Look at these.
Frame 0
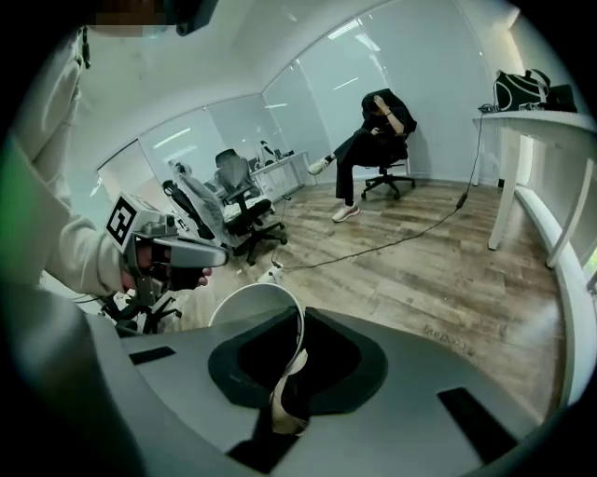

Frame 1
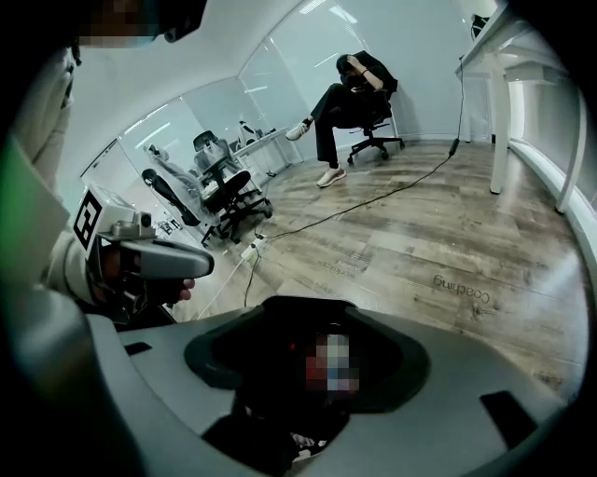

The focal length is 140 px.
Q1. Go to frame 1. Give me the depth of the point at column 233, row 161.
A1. 162 cm

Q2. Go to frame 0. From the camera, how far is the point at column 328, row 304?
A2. 72 cm

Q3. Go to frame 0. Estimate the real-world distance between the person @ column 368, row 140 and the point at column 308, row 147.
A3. 181 cm

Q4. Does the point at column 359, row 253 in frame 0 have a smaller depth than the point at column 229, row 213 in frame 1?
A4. Yes

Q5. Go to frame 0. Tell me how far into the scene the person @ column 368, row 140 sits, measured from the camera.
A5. 89 cm

